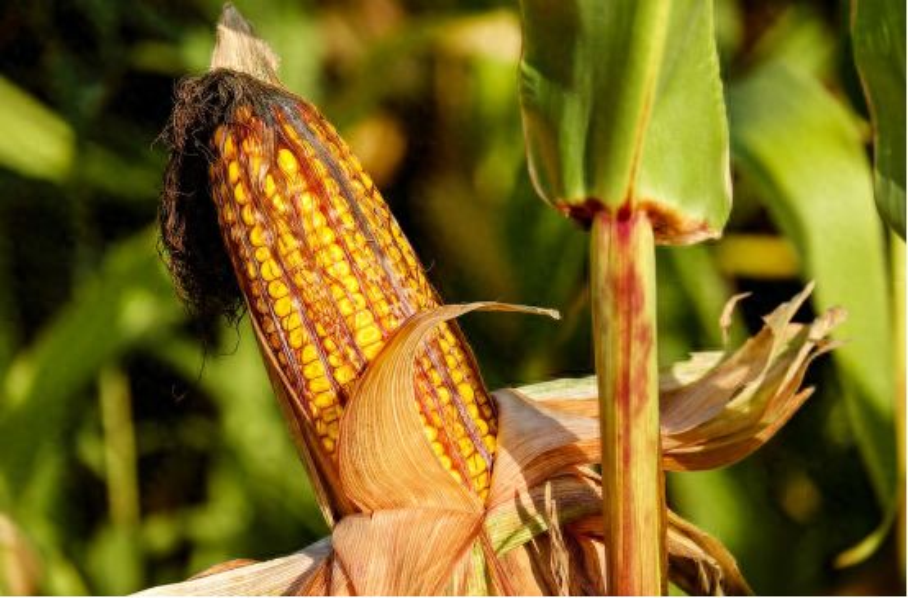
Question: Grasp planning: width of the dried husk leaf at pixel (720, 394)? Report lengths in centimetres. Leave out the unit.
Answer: 5.2

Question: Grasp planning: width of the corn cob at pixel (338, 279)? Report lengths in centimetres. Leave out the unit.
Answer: 5.7

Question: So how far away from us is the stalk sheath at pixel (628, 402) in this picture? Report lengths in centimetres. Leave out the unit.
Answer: 44.2

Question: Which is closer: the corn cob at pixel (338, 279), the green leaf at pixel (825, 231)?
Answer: corn cob

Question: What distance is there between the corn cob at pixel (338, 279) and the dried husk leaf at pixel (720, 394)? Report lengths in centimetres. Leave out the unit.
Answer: 13.9

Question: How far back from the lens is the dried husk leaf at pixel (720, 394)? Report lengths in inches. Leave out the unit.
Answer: 19.7

